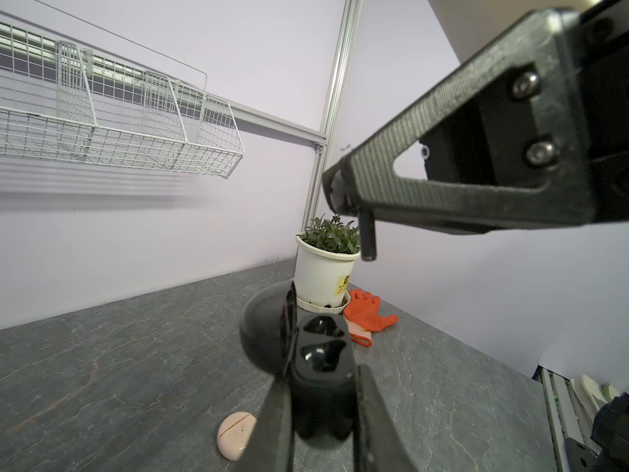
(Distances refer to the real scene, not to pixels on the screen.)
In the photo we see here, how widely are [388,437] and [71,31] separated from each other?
0.57 meters

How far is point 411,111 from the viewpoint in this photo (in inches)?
3.25

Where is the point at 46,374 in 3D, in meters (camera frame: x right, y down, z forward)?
(-0.350, 0.169, 0.353)

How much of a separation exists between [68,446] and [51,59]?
44.8cm

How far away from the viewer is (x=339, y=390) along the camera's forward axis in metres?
0.07

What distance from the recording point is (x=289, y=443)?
0.07 metres

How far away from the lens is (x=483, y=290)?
0.68 metres

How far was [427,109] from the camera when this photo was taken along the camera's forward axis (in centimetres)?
8.3

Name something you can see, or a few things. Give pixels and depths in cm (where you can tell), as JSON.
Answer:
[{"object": "black earbud", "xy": [368, 239]}, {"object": "black charging case", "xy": [319, 347], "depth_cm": 8.4}]

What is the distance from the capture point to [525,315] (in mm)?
633

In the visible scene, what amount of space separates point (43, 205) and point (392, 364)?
65.2 cm

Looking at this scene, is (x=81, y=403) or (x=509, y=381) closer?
(x=81, y=403)

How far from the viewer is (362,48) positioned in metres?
0.81

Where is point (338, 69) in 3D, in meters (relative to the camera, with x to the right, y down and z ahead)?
(0.078, -0.493, 0.833)

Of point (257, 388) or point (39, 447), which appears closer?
point (39, 447)

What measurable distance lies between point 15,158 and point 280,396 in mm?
550

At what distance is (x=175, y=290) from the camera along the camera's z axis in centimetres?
58.9

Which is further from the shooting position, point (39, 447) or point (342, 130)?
point (342, 130)
